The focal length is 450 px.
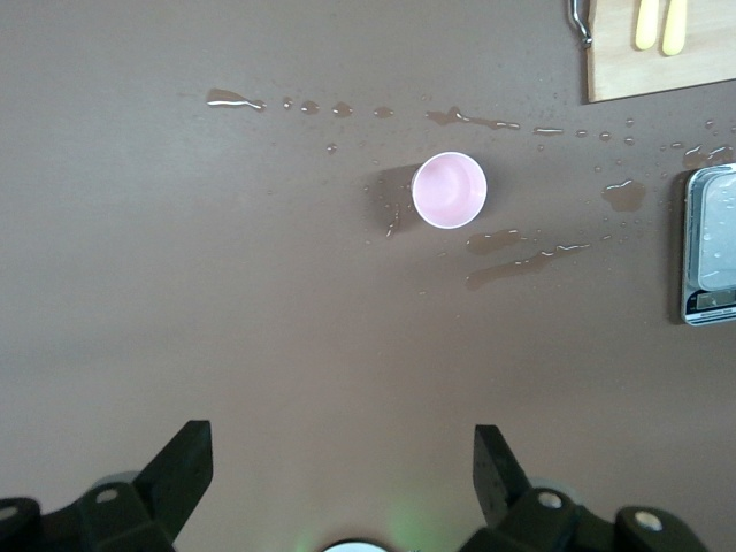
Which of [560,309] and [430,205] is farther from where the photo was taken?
[560,309]

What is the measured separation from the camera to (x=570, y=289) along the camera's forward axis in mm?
580

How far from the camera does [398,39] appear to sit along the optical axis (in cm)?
48.8

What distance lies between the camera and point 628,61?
0.493m

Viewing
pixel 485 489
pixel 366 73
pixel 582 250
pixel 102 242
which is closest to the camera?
pixel 485 489

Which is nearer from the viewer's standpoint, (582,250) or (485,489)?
(485,489)

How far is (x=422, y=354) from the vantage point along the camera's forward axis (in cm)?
59.4

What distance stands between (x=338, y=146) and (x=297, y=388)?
1.038 ft

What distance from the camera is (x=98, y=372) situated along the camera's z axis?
57.6cm

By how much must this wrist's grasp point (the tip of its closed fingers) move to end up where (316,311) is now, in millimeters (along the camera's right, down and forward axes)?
(-59, -24, 405)

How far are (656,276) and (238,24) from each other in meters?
0.592

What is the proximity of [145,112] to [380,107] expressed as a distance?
26.3cm

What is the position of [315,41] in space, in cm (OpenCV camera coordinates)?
(-6.1, -26.2, 48.5)

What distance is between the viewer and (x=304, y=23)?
0.479 meters

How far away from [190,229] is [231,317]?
0.395 ft

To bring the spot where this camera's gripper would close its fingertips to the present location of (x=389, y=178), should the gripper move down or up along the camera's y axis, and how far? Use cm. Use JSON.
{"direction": "up", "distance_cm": 18.3}

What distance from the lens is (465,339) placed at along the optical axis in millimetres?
591

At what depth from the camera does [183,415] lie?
600 millimetres

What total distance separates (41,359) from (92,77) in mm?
354

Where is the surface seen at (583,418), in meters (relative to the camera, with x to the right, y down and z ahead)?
(0.303, 0.196, 0.634)

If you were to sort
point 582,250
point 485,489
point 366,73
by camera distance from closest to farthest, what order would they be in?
1. point 485,489
2. point 366,73
3. point 582,250

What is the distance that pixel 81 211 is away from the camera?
52.0cm

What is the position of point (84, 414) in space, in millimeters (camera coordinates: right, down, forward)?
(-384, 179, 591)

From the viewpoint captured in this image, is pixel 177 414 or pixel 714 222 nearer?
pixel 714 222

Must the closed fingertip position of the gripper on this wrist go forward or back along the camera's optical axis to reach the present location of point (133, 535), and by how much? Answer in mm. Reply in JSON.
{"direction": "back", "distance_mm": 80}

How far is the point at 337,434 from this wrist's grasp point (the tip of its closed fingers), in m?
0.481

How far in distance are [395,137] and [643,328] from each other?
0.421 metres
